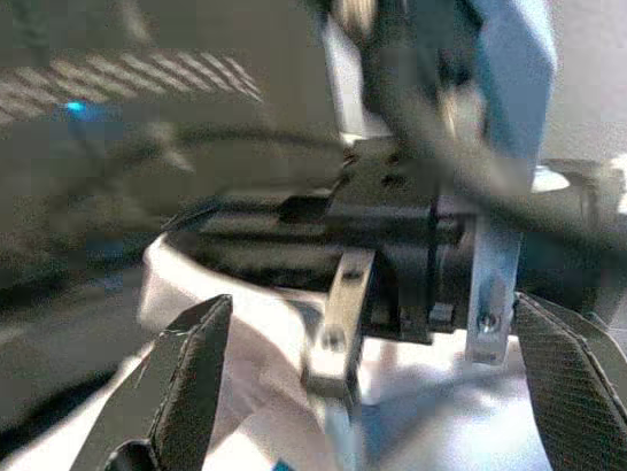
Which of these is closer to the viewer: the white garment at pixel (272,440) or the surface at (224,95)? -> the white garment at pixel (272,440)
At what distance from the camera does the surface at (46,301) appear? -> 377 millimetres
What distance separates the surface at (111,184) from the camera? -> 405 millimetres
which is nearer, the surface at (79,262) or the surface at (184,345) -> the surface at (184,345)
